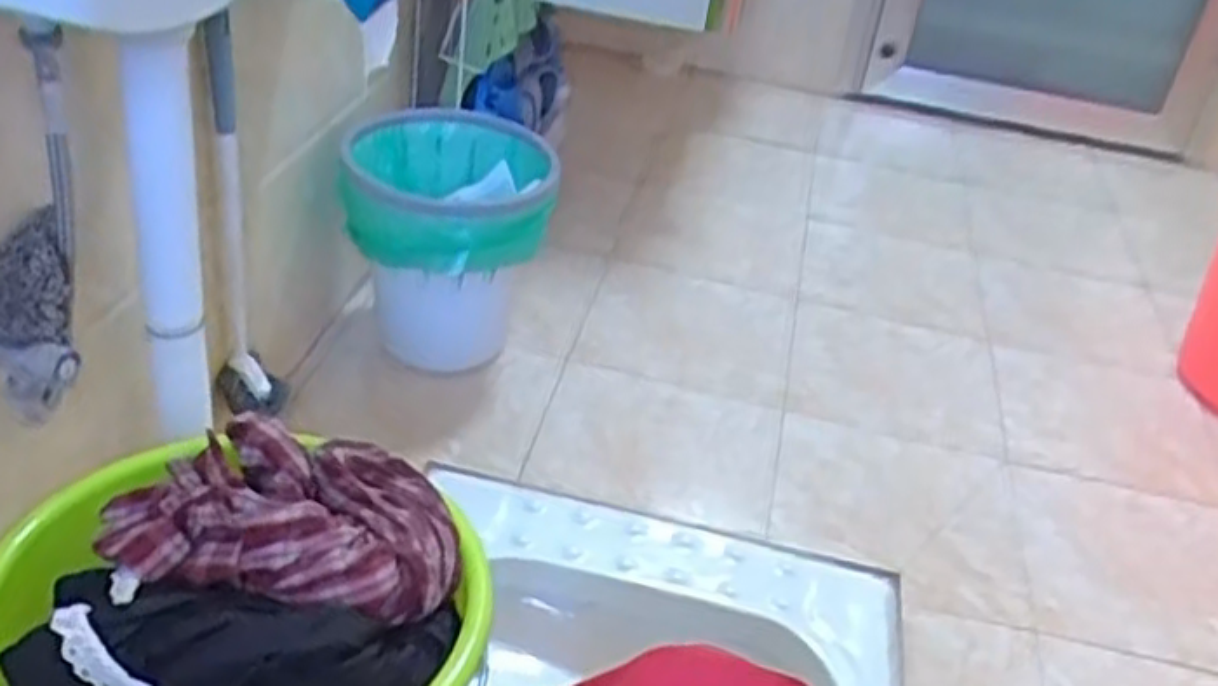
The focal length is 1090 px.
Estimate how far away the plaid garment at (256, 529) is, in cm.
71.3
